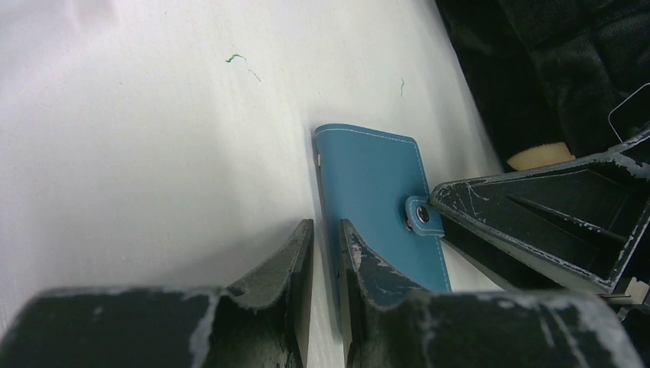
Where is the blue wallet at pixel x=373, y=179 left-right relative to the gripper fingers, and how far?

Right: 2.5 cm

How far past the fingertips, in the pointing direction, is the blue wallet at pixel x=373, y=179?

3.0 cm

